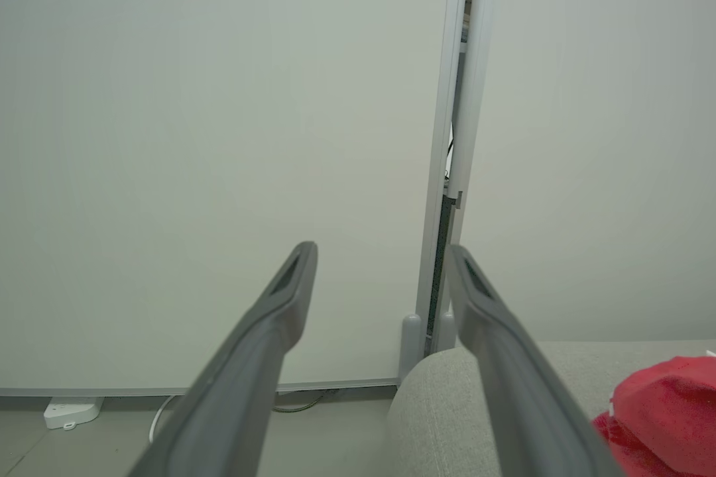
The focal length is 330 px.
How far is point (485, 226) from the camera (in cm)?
63.1
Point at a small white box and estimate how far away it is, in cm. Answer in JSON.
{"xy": [69, 411], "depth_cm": 62.3}
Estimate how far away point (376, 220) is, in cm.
59.4
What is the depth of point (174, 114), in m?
0.491
